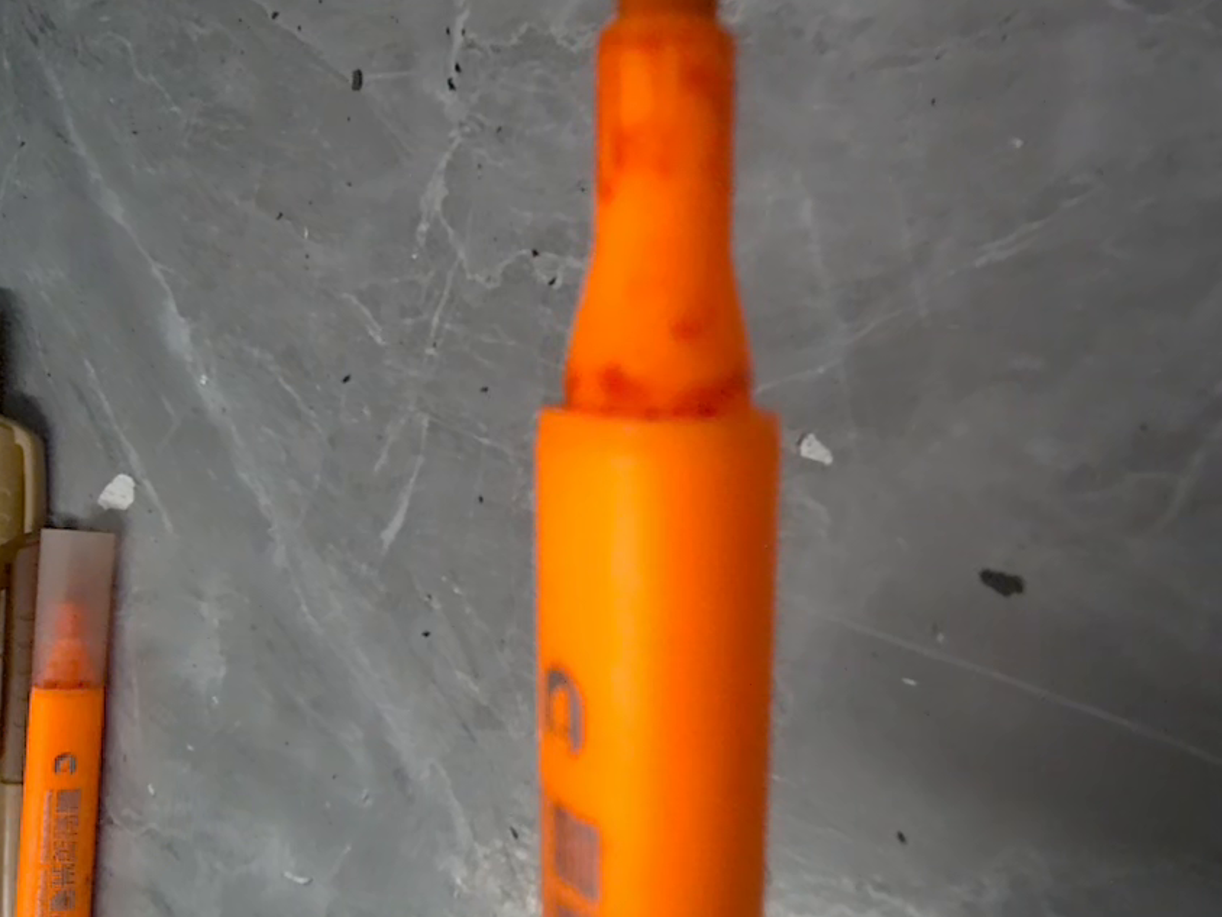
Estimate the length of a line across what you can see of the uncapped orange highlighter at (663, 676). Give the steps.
Real size ≈ 1.4 cm
Edge pixels: (537, 676), (772, 676)
Size in the image = 772 - 537 = 235 px
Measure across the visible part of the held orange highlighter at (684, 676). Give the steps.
Real size ≈ 1.4 cm
Edge pixels: (537, 676), (772, 676)
Size in the image = 772 - 537 = 235 px
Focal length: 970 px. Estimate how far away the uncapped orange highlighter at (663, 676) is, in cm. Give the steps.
Distance from the camera = focal length × real size / size in the image = 970 × 1.4 / 235 = 5.8 cm
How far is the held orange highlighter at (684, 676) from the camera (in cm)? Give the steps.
Distance from the camera = focal length × real size / size in the image = 970 × 1.4 / 235 = 5.8 cm
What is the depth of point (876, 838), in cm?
15.6
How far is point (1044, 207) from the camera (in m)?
0.15
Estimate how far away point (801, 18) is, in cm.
16.5
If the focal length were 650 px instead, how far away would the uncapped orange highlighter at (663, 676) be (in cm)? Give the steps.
Distance from the camera = focal length × real size / size in the image = 650 × 1.4 / 235 = 3.9 cm
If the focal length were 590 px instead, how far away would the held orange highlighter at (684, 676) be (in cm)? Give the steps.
Distance from the camera = focal length × real size / size in the image = 590 × 1.4 / 235 = 3.5 cm
